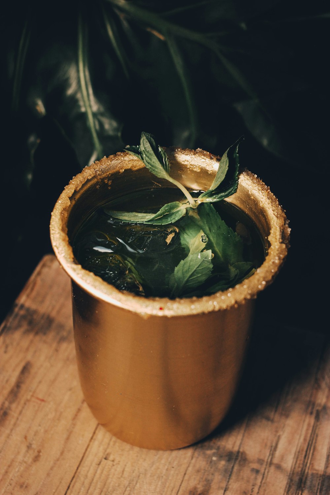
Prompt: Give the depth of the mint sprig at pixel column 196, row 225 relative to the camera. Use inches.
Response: Around 12.3 inches.

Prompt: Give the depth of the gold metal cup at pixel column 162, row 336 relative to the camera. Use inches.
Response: Around 11.2 inches.

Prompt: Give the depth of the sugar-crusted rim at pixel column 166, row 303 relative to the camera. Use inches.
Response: Around 10.5 inches.

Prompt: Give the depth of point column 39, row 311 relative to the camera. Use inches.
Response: Around 15.3 inches.

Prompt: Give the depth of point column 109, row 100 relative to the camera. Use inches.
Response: Around 15.1 inches.

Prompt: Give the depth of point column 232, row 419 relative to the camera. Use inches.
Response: Around 13.9 inches.

